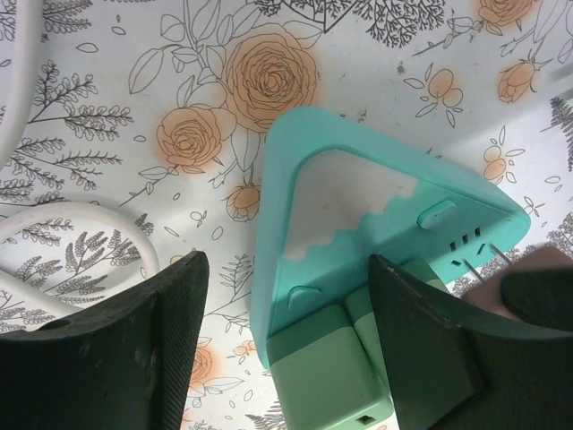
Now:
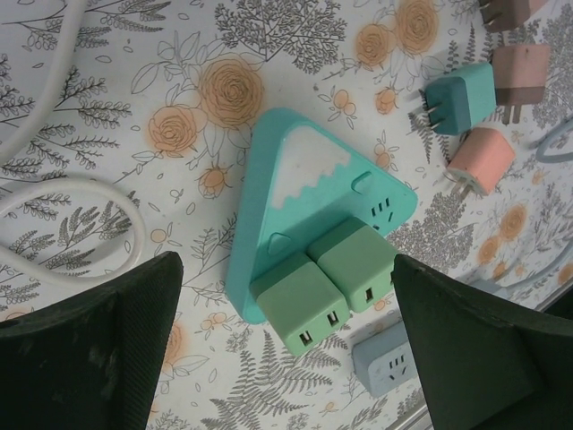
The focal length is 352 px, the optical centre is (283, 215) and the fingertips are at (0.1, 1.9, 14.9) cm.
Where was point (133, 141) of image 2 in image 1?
[139, 154]
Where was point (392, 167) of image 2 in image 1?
[508, 178]
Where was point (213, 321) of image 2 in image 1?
[248, 347]
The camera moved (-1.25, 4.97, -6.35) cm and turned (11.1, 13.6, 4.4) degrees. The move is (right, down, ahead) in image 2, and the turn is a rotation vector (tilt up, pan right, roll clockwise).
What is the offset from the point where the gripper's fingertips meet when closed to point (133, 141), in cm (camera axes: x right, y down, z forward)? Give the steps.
Match in image 1: (139, 154)
Lens distortion: small
With the camera's turn undone = (139, 154) rotated by (-11.1, -13.6, -4.4) degrees = (29, 235)
Disparity in x = 29 - 133 = -104 px
Pixels from centre = 29 - 283 = -254 px
Depth = (focal length * move right - pixels from centre * move ahead) / disparity = (352 * (-1.25) - (-254) * (-6.35)) / (-104) = (-440 - 1612.9) / (-104) = -2052.9 / (-104) = 19.7 cm
Right of the camera = (x - centre x) * depth / focal length = (133 - 283) * 19.7 / 352 = -8.4 cm
Down from the camera = (y - centre y) * depth / focal length = (141 - 215) * 19.7 / 352 = -4.1 cm
From the fingertips = (right, down, depth) - fingertips = (-8.4, -4.1, 19.7) - (0.1, 1.9, 14.9) = (-8.5, -6.0, 4.8) cm
Between the fingers? no
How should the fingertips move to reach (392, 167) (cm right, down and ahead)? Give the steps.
Match in image 1: (508, 178)
Lens distortion: small
With the camera's turn undone = (508, 178) rotated by (-11.1, -13.6, -4.4) degrees = (403, 235)
Disparity in y = 235 - 167 = 68 px
Pixels from centre = 235 - 215 = 20 px
Depth = (focal length * move down - pixels from centre * move ahead) / disparity = (352 * 4.97 - 20 * (-6.35)) / 68 = (1749.44 - (-127)) / 68 = 1876.44 / 68 = 27.6 cm
Right of the camera = (x - centre x) * depth / focal length = (392 - 283) * 27.6 / 352 = 8.5 cm
Down from the camera = (y - centre y) * depth / focal length = (167 - 215) * 27.6 / 352 = -3.8 cm
From the fingertips = (right, down, depth) - fingertips = (8.5, -3.8, 27.6) - (0.1, 1.9, 14.9) = (8.4, -5.7, 12.7) cm
Between the fingers? no
